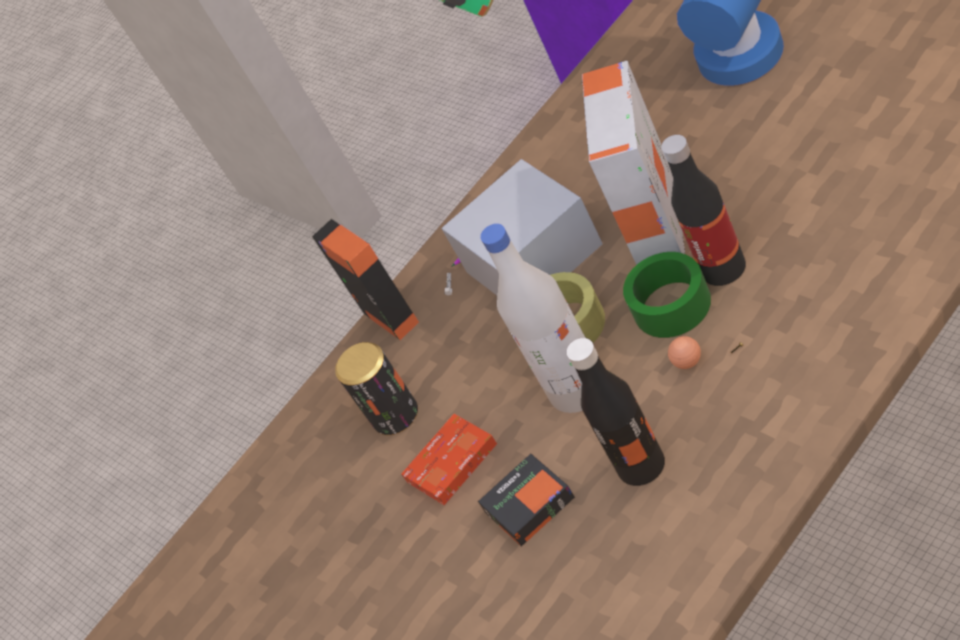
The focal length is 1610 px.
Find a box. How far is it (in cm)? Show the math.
Location: (630, 162)
Opposite edges: (596, 70), (660, 252)
Size in the image = sqrt((660 - 596)**2 + (252 - 70)**2) = 193 px
Real size ~ 24.5 cm
Distance = focal length * real size / size in the image = 1610 * 24.5 / 193 = 204.4 cm
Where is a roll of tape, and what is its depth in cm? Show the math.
Location: (674, 312)
Opposite edges: (649, 257), (686, 332)
Size in the image = sqrt((686 - 649)**2 + (332 - 257)**2) = 84 px
Real size ~ 11.1 cm
Distance = focal length * real size / size in the image = 1610 * 11.1 / 84 = 212.8 cm
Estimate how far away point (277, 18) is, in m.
4.32
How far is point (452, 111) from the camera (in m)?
3.81
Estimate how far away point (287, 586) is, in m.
2.00
